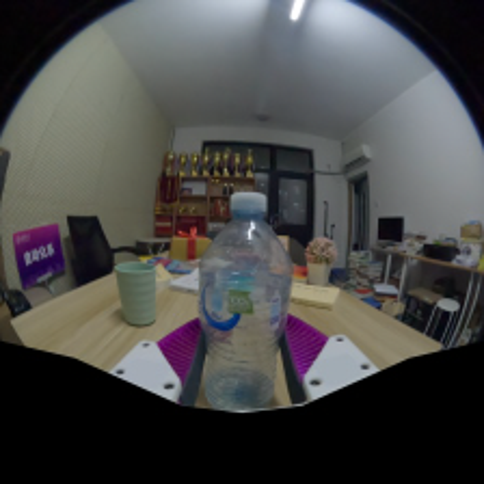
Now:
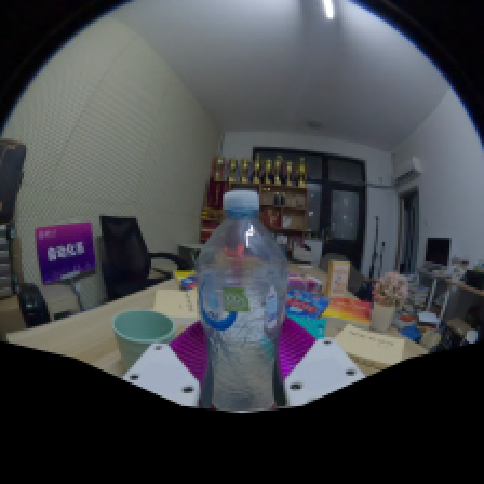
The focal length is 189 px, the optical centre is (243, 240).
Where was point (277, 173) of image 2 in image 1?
[225, 165]
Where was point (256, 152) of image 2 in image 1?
[205, 146]
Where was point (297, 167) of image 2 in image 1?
[245, 158]
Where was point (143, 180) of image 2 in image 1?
[101, 180]
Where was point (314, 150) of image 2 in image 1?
[262, 141]
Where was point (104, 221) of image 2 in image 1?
[71, 221]
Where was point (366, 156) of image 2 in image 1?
[314, 145]
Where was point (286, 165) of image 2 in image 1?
[234, 157]
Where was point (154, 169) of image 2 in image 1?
[110, 168]
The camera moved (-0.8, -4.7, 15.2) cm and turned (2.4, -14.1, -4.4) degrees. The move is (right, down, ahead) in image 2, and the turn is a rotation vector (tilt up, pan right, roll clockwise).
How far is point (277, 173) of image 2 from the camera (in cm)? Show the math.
Match in image 1: (225, 165)
Lens distortion: small
Without the rotation = (225, 165) rotated by (-2.4, 14.1, 4.4) degrees = (277, 174)
Parallax in y = 174 - 173 = 1 px, too small to triangulate
Estimated depth ≈ 326.8 cm
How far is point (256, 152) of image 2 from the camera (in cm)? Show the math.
Match in image 1: (205, 146)
Lens distortion: too large to triangulate
Estimated depth ≈ 350.9 cm
